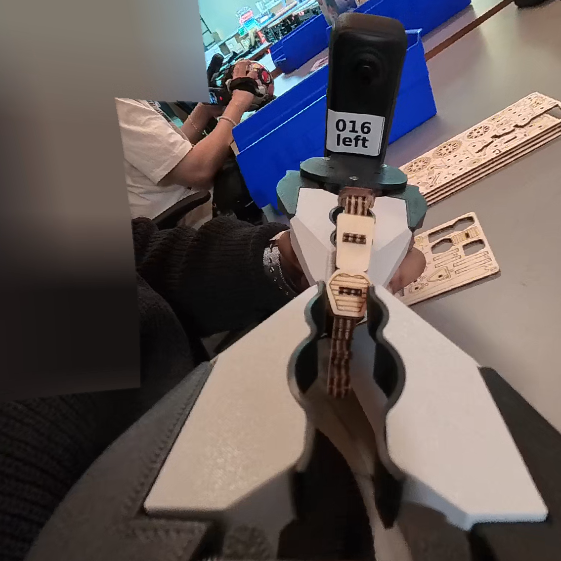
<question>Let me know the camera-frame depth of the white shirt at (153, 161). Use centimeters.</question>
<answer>Approximately 113.4 cm.</answer>
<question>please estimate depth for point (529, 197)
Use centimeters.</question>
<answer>It's 31.3 cm away.</answer>
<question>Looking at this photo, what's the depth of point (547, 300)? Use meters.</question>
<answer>Point (547, 300) sits about 0.229 m away.</answer>
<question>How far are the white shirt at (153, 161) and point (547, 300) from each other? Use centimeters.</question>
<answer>Roughly 106.8 cm.</answer>
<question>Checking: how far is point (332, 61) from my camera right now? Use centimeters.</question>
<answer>Maybe 25.1 cm.</answer>
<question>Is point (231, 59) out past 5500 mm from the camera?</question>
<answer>No.</answer>
